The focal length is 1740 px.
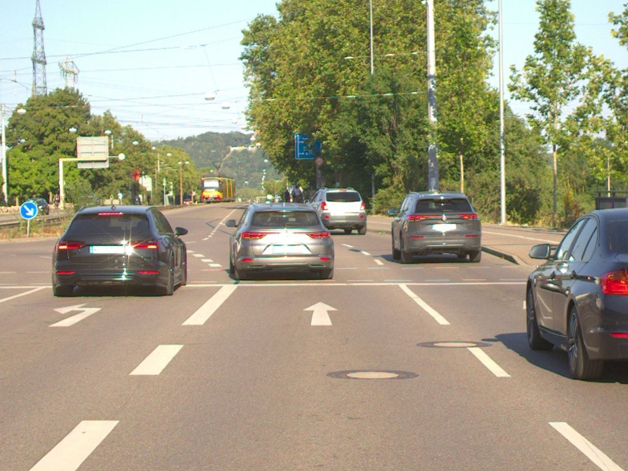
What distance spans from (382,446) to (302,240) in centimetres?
2037

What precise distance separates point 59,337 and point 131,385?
5.04 meters

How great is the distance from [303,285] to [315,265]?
634mm

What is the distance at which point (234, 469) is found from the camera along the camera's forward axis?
990cm

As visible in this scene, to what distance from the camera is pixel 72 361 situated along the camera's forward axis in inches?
645

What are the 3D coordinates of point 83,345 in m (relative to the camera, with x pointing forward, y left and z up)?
(18.16, 2.39, -1.13)

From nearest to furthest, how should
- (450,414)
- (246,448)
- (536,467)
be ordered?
(536,467) → (246,448) → (450,414)

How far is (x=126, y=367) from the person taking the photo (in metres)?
15.8

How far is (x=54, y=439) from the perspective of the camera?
1114cm

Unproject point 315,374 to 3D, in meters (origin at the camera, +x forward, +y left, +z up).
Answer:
(15.09, -0.01, -1.20)

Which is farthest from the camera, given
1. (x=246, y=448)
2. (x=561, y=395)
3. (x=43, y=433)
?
(x=561, y=395)

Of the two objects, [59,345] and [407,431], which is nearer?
[407,431]

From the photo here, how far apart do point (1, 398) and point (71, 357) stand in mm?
3430

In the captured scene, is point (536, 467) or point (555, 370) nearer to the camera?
point (536, 467)

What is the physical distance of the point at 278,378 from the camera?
48.7 ft

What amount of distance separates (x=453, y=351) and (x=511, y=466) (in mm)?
7497

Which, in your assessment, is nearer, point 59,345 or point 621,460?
point 621,460

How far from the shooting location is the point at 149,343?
723 inches

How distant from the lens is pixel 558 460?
33.3 feet

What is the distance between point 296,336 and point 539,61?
44.6 m

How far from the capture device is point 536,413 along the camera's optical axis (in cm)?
1246

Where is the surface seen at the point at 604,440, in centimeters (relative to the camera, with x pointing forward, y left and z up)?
(1094, -184, -129)

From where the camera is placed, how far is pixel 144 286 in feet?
88.5
